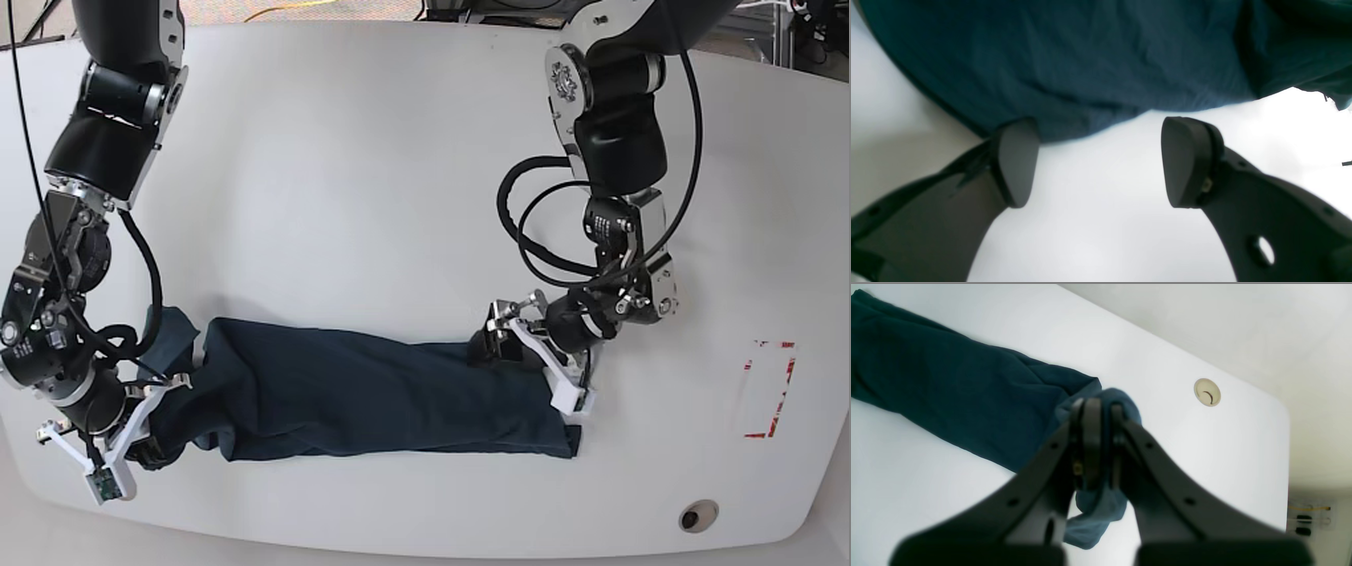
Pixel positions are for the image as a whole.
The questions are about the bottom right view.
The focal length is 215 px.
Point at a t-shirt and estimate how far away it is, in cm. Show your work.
Pixel: (949, 393)
Endpoints: (962, 448), (1000, 347)
Apparent size = sqrt((1000 - 962)**2 + (448 - 347)**2) = 108 px
Physical size ~ 17.7 cm
Distance = focal length * physical size / apparent size = 215 * 17.7 / 108 = 35.2 cm
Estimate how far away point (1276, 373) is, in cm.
52.0
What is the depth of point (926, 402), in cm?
32.1
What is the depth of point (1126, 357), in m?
0.438
